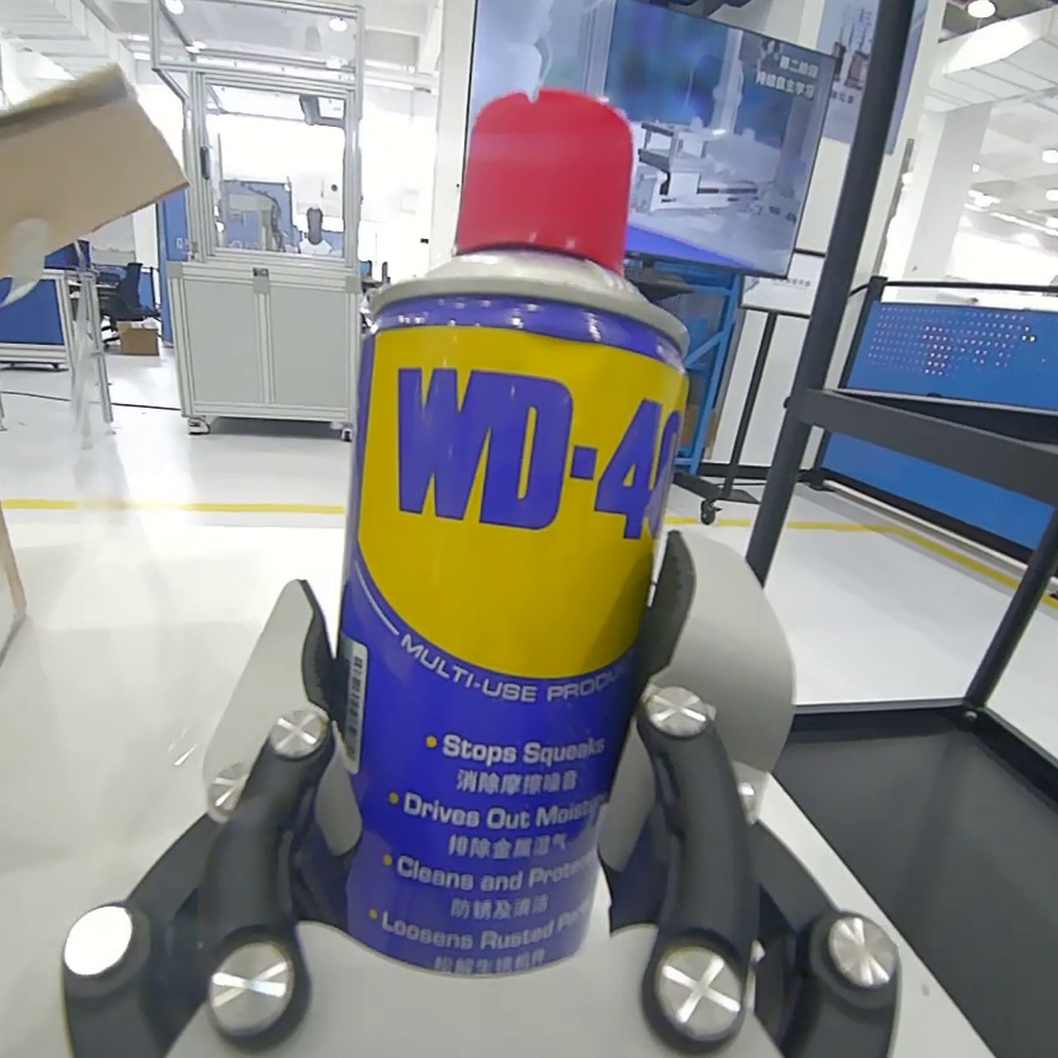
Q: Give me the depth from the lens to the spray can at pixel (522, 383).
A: ~0.083 m
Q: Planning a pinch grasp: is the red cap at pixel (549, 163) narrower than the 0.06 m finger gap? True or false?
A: true
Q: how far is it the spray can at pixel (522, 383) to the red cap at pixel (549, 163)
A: ~0.039 m
